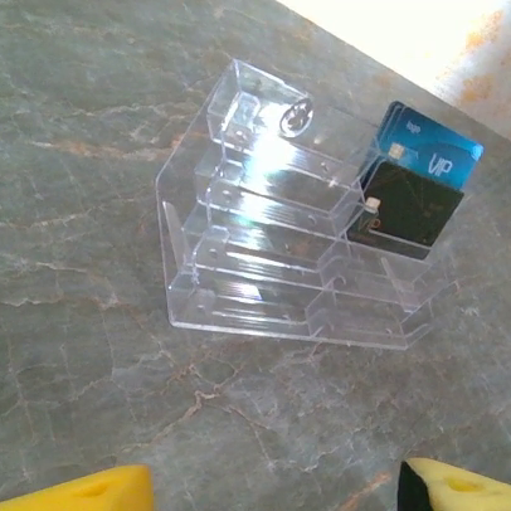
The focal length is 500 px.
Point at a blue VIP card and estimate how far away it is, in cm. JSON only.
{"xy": [413, 141], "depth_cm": 31.4}
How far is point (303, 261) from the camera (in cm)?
32.2
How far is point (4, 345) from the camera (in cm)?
21.5
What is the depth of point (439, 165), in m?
0.335
